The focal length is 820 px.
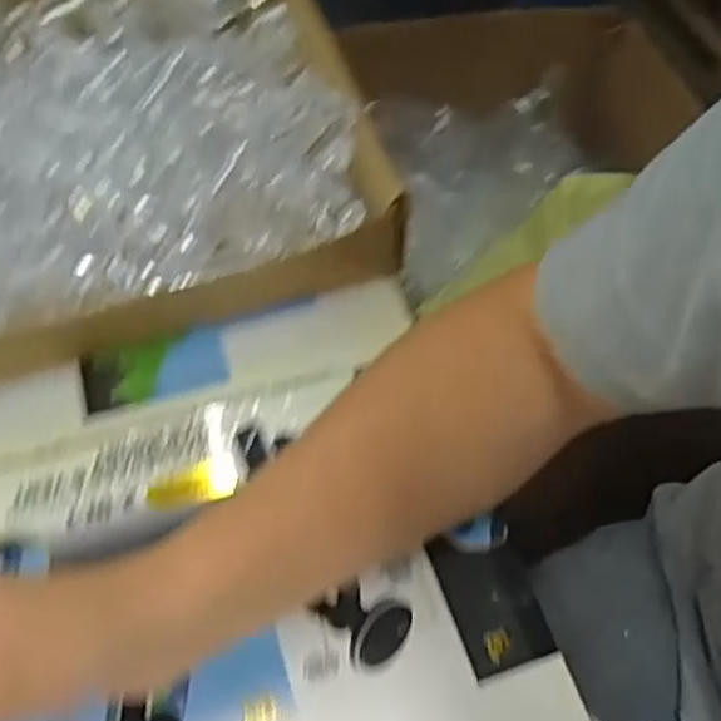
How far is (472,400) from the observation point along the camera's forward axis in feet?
1.22

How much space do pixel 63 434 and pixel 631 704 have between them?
1.146ft

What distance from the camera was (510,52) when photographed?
2.555 ft

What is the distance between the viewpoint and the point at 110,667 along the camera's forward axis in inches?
11.62

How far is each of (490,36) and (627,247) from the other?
1.659 feet

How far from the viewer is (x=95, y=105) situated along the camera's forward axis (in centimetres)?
50.0

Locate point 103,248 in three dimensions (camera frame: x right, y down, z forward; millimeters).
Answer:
(-128, -54, 440)

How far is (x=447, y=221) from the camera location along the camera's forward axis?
851mm

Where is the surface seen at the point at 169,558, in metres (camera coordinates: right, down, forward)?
(-0.072, 0.077, 0.320)

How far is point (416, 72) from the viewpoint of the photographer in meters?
0.79

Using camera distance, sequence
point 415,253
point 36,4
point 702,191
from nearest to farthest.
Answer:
point 702,191, point 36,4, point 415,253

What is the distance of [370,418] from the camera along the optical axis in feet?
1.19

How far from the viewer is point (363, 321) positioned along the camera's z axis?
0.47m

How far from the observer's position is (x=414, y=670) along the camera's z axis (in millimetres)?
351

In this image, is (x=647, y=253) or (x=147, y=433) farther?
(x=147, y=433)

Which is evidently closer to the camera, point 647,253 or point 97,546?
point 647,253

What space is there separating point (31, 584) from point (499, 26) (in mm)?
650

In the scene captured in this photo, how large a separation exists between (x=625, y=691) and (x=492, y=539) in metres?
0.16

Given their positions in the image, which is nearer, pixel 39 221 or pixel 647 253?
pixel 647 253

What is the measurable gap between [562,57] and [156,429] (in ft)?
1.82

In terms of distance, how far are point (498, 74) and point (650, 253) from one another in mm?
529

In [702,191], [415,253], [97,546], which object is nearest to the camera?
[702,191]

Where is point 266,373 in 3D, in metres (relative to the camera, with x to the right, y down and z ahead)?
(-0.050, 0.009, 0.460)
